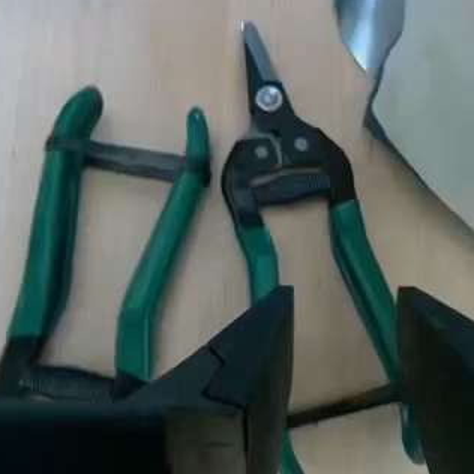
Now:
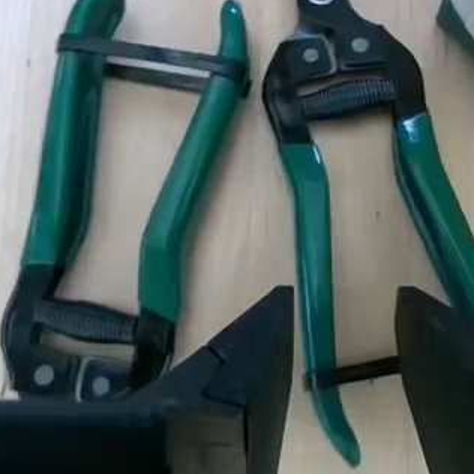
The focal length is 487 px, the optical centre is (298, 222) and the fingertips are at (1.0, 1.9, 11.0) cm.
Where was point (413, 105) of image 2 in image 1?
[345, 193]
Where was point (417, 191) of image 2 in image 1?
[349, 262]
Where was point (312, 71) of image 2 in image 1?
[263, 165]
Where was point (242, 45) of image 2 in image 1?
[205, 144]
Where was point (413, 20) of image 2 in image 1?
[344, 126]
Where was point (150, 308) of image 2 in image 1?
[125, 369]
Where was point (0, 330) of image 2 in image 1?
out of view
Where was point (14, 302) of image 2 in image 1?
out of view
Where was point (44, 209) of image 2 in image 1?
[32, 282]
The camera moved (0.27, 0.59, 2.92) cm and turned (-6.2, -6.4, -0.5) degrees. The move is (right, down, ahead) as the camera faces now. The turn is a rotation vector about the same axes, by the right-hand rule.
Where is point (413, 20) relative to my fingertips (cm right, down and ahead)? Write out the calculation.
Same point in image 1: (344, 126)
Lens distortion: small
With the camera's turn undone = (344, 126) rotated by (6.2, 6.4, 0.5) degrees = (403, 68)
Shift in y = 68 - 20 = 48 px
Pixels from centre = 68 - 222 = -154 px
Depth = (focal length * move down - pixels from centre * move ahead) / shift = (487 * 0.59 - (-154) * 2.92) / 48 = (287.33 - (-449.68)) / 48 = 737.01 / 48 = 15.4 cm
Right of the camera = (x - centre x) * depth / focal length = (413 - 298) * 15.4 / 487 = 3.6 cm
Down from the camera = (y - centre y) * depth / focal length = (20 - 222) * 15.4 / 487 = -6.4 cm
Offset = (right, down, depth) - fingertips = (3.6, -6.4, 15.4) - (1.0, 1.9, 11.0) = (2.6, -8.3, 4.4) cm
Would the fingertips close on that exact spot? no
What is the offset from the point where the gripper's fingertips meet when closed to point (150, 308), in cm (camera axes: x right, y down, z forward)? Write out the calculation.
Same point in image 1: (125, 369)
Lens distortion: small
With the camera's turn undone = (125, 369) rotated by (6.2, 6.4, 0.5) degrees = (187, 308)
Shift in x = 187 - 150 = 37 px
Pixels from centre = 187 - 298 = -111 px
Depth = (focal length * move right - pixels from centre * move ahead) / shift = (487 * 0.27 - (-111) * 2.92) / 37 = (131.49 - (-324.12)) / 37 = 455.61 / 37 = 12.3 cm
Right of the camera = (x - centre x) * depth / focal length = (150 - 298) * 12.3 / 487 = -3.7 cm
Down from the camera = (y - centre y) * depth / focal length = (308 - 222) * 12.3 / 487 = 2.2 cm
Offset = (right, down, depth) - fingertips = (-3.7, 2.2, 12.3) - (1.0, 1.9, 11.0) = (-4.7, 0.3, 1.3) cm
Would the fingertips close on that exact spot? maybe
